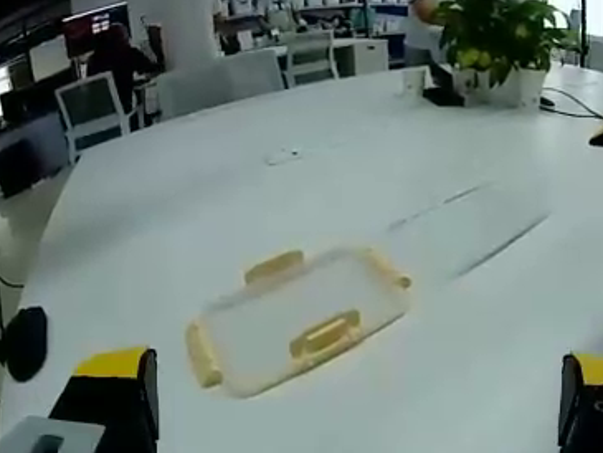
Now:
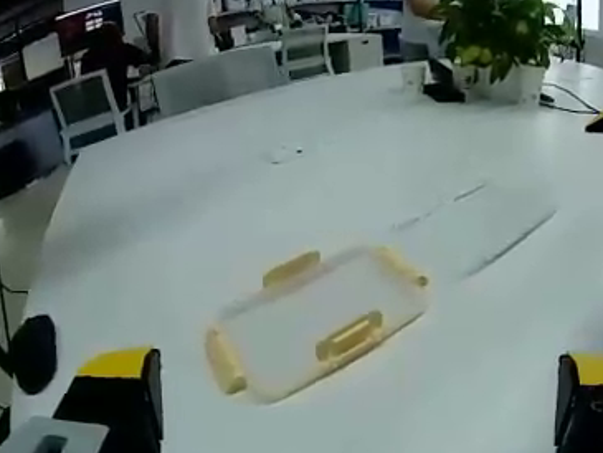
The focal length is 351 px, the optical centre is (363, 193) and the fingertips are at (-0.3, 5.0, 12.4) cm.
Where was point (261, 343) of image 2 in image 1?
[242, 339]
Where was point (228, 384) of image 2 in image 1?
[205, 378]
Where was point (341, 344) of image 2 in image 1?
[315, 342]
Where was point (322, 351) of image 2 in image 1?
[297, 348]
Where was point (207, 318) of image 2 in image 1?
[192, 313]
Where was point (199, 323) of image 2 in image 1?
[185, 317]
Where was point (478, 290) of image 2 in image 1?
[464, 292]
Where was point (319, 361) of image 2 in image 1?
[293, 358]
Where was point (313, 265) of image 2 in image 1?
[295, 264]
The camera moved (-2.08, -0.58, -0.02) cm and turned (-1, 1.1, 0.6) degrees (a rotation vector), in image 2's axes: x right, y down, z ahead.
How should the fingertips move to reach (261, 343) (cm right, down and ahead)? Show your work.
Same point in image 1: (242, 339)
Lens distortion: too large to triangulate
Estimated depth ≈ 26.7 cm
Right of the camera ≈ -8.5 cm
Down from the camera ≈ 12.6 cm
Offset = (right, down, depth) - fingertips = (-8.5, 12.6, 26.7) - (-0.3, 5.0, 12.4) = (-8.2, 7.6, 14.3) cm
Between the fingers? no
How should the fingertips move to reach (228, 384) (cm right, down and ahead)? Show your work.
Same point in image 1: (205, 378)
Lens distortion: too large to triangulate
Estimated depth ≈ 22.4 cm
Right of the camera ≈ -10.2 cm
Down from the camera ≈ 14.5 cm
Offset = (right, down, depth) - fingertips = (-10.2, 14.5, 22.4) - (-0.3, 5.0, 12.4) = (-9.9, 9.5, 10.0) cm
Between the fingers? no
